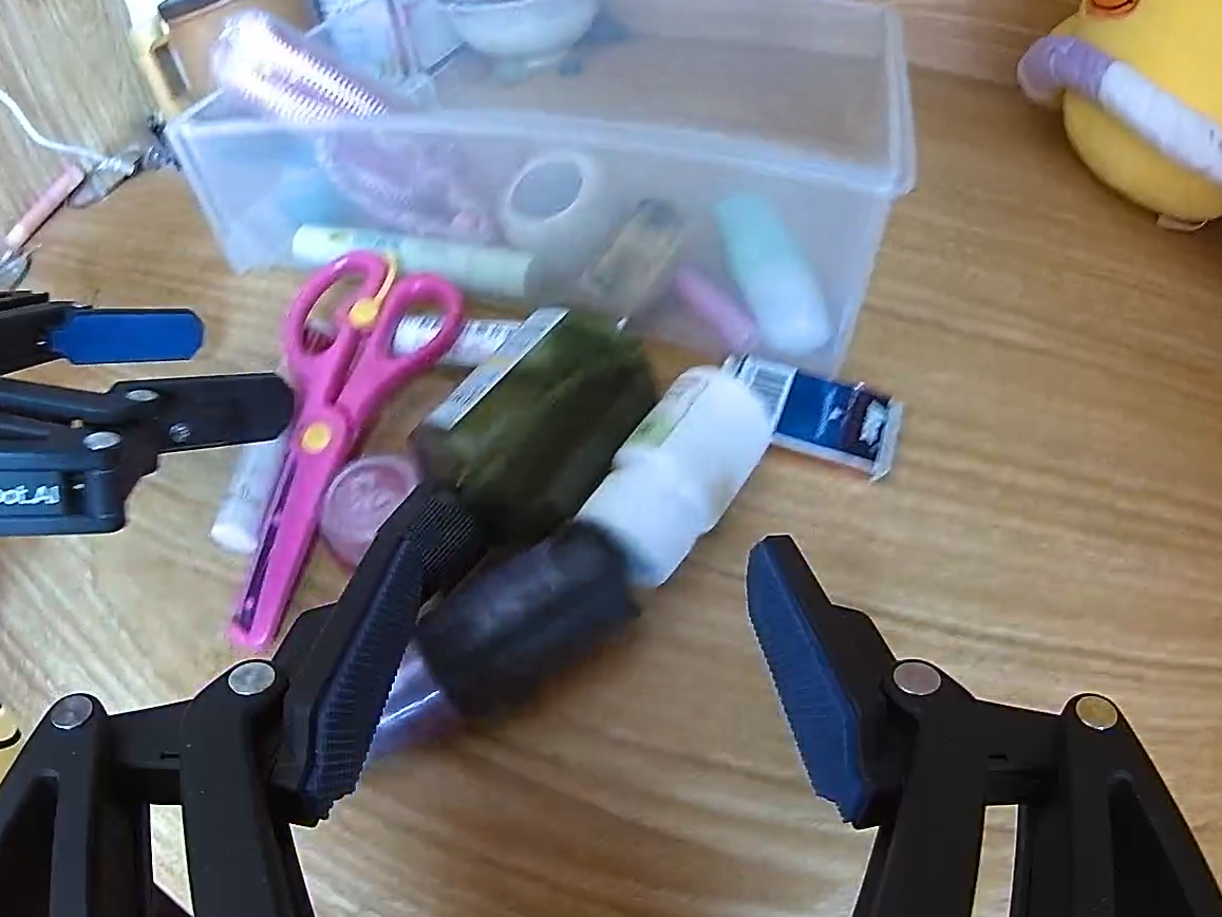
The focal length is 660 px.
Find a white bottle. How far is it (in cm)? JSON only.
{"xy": [699, 443], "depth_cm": 14.7}
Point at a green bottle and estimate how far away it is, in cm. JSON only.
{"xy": [529, 433], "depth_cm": 14.2}
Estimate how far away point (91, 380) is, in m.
0.231
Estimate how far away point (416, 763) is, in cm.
12.9
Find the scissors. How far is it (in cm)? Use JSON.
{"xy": [348, 371], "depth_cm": 19.2}
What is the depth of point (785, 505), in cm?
16.3
